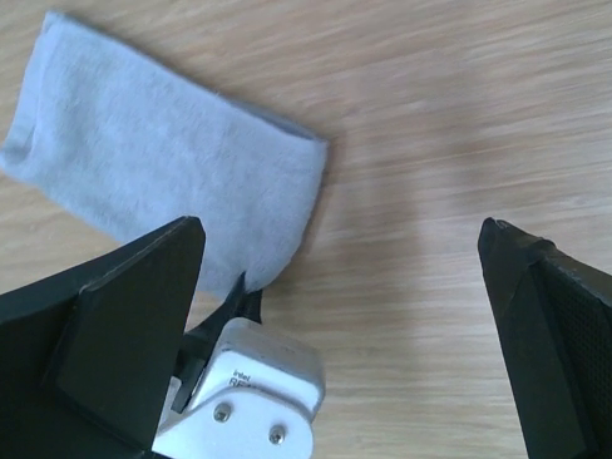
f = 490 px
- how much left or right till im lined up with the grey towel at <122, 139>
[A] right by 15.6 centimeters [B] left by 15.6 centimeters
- B
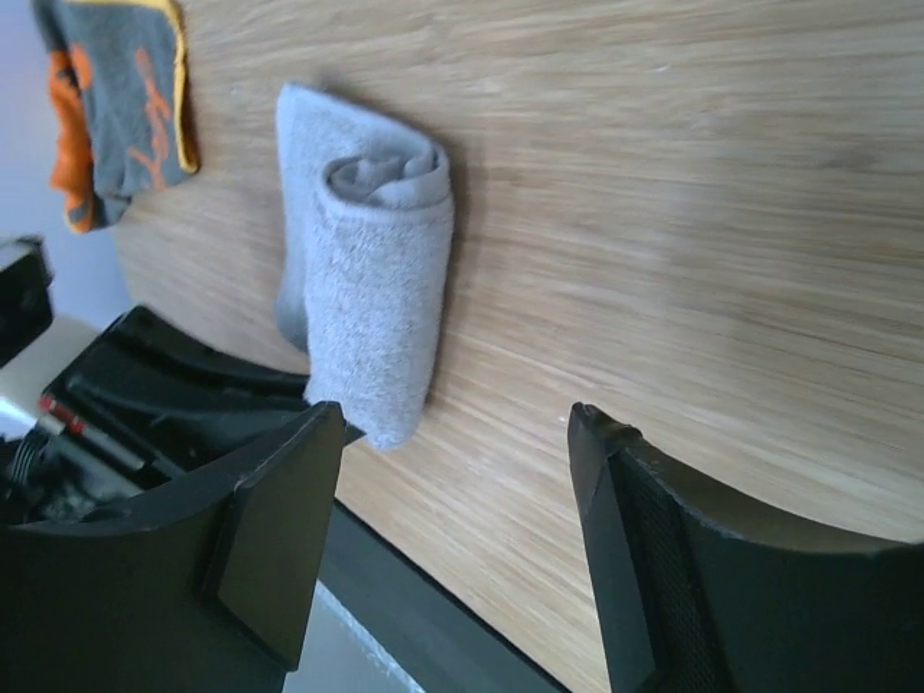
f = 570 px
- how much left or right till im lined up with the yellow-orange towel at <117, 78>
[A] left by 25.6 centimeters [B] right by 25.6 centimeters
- A
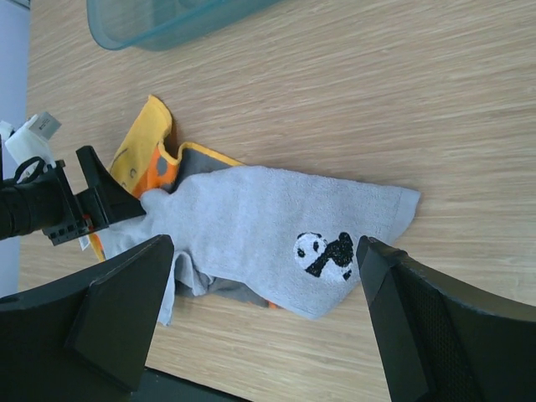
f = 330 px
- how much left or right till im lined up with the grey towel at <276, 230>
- Right by 1.0 centimeters
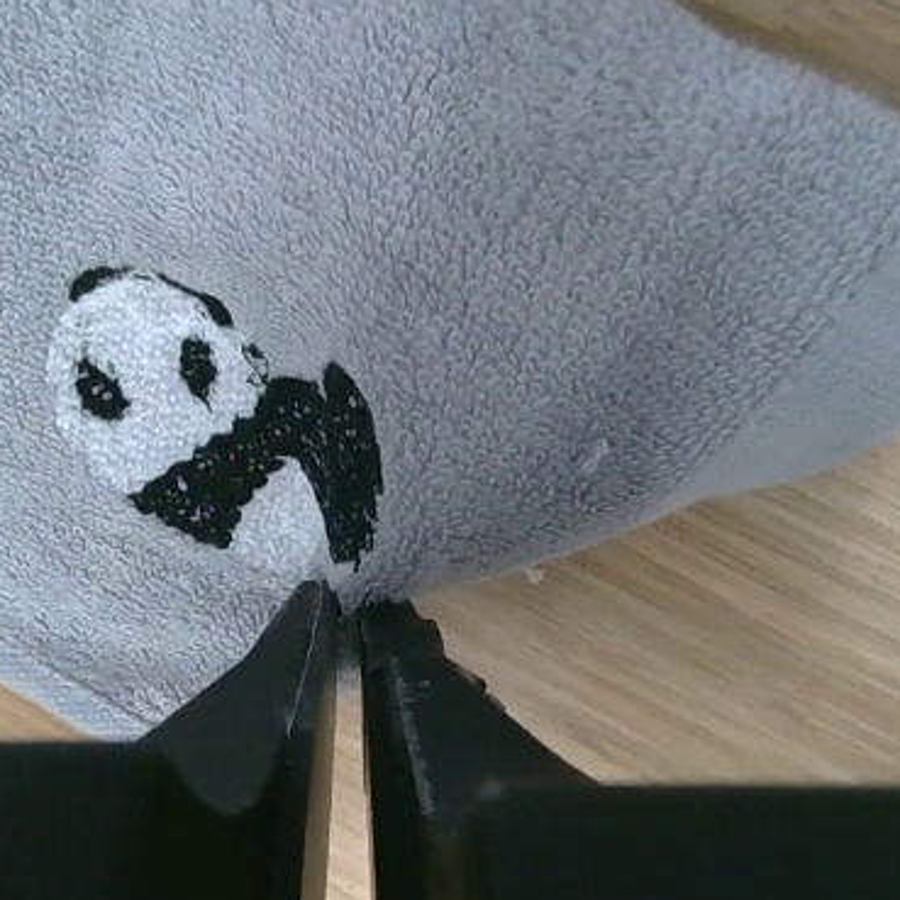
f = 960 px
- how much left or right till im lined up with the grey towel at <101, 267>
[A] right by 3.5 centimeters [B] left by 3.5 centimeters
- B
